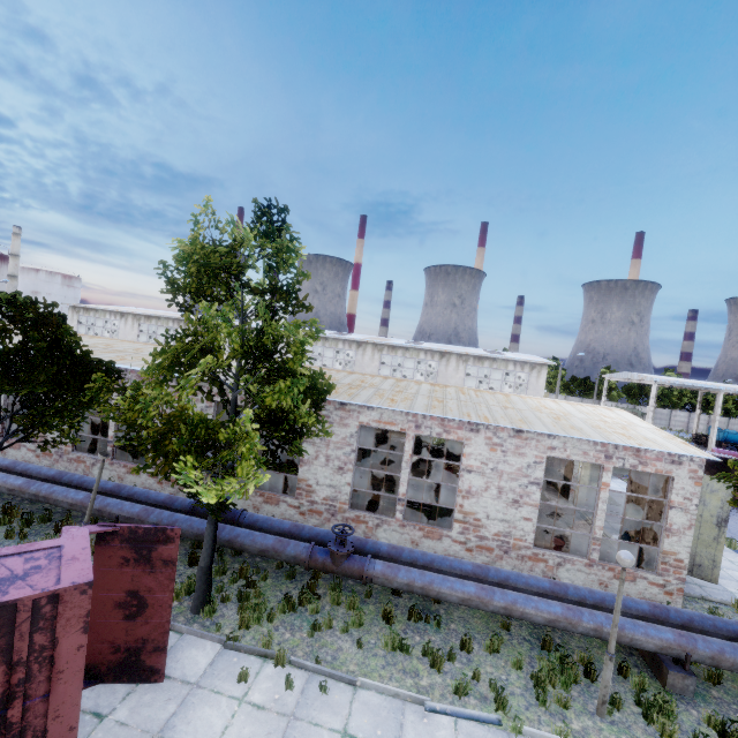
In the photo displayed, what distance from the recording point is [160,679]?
7004 mm

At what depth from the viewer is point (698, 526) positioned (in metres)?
13.7

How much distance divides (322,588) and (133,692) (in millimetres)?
4770

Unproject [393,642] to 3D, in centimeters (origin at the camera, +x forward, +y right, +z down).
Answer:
(857, 58, 636)

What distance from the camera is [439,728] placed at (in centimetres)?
693

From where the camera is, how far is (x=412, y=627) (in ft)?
31.0

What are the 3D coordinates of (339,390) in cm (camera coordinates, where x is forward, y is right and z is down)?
(1466, -117, 85)

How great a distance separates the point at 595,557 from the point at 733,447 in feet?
166

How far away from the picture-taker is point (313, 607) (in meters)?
9.46

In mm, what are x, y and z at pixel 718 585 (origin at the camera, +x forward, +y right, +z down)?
(13609, 12908, 7974)

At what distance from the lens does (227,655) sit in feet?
26.0

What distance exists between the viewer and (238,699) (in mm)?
6988

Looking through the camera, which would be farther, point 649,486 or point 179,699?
point 649,486

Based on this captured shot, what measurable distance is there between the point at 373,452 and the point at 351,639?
42.6 ft

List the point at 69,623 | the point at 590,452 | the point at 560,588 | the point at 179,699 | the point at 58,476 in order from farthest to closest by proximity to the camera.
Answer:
the point at 58,476 → the point at 590,452 → the point at 560,588 → the point at 179,699 → the point at 69,623

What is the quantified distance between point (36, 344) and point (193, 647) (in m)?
8.52

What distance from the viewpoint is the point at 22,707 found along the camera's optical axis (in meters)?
4.84

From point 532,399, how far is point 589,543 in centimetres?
662

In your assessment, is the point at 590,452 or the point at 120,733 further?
the point at 590,452

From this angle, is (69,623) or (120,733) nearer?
(69,623)

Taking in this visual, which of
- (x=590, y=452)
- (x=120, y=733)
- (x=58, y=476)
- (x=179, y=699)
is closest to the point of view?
(x=120, y=733)

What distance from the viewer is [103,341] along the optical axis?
20.3 metres

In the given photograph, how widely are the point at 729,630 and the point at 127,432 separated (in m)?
15.1
